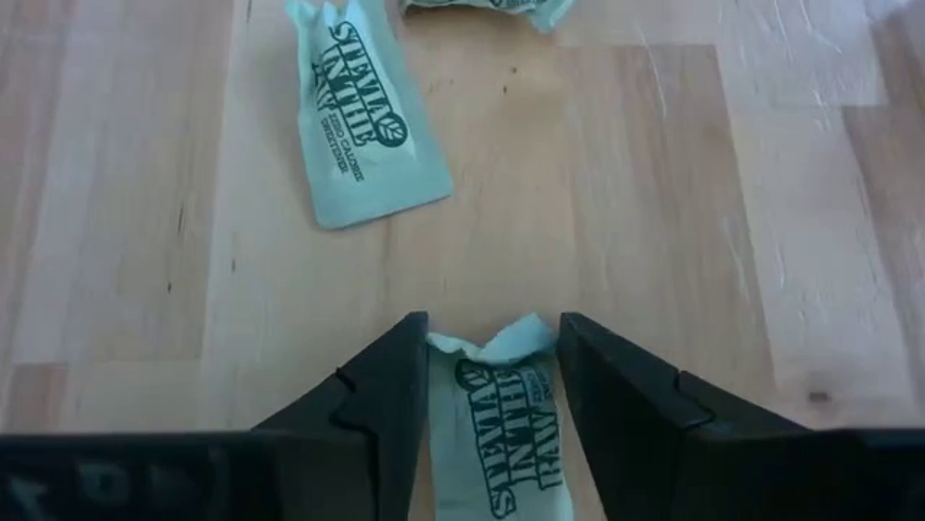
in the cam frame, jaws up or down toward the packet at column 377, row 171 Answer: up
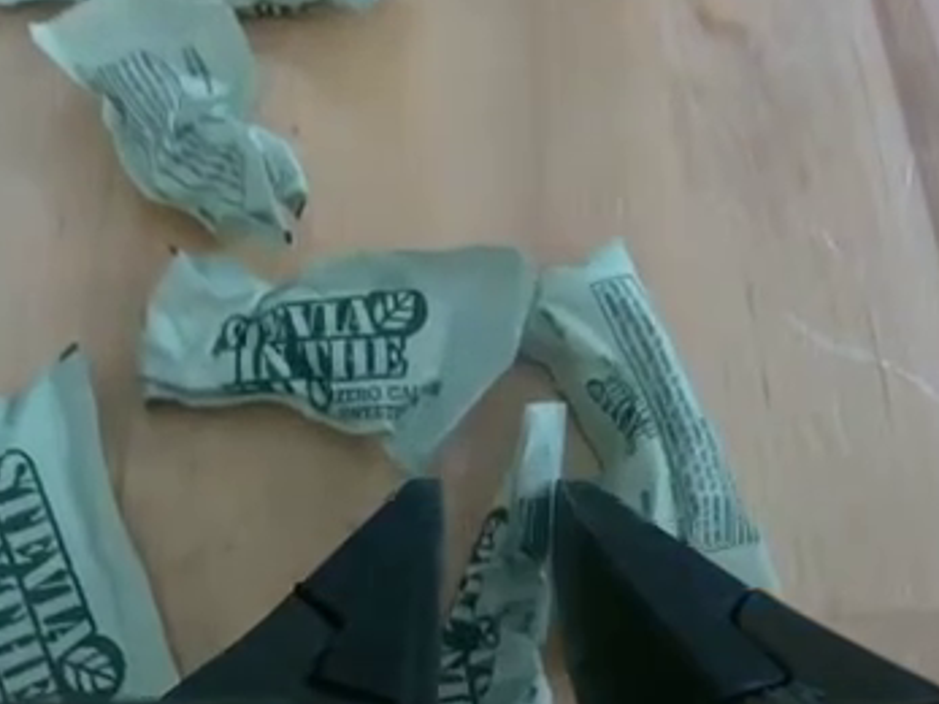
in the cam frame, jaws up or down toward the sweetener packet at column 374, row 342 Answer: up
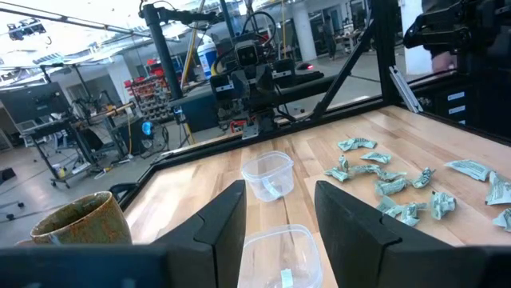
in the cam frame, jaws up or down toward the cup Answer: down
